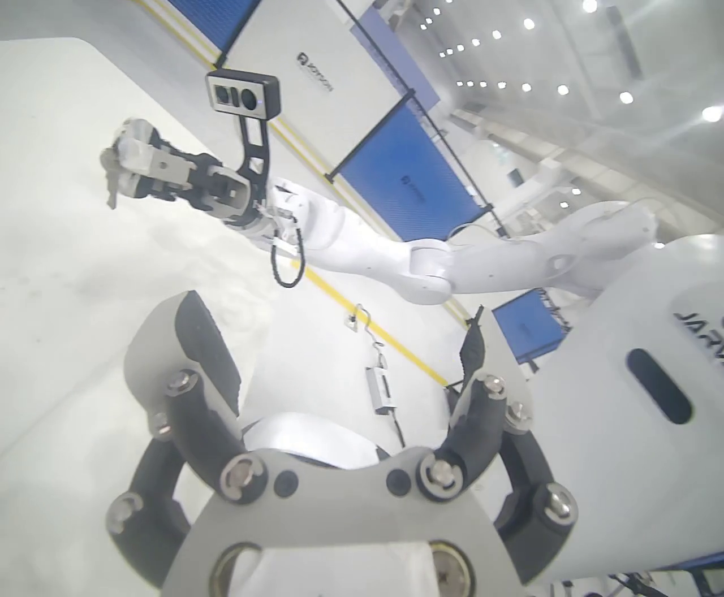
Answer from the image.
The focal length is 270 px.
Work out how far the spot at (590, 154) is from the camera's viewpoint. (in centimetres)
499 cm
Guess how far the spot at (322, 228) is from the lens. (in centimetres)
40 cm
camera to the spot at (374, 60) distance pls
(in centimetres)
233 cm
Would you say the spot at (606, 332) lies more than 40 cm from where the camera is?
No
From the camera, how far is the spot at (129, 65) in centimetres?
166 cm
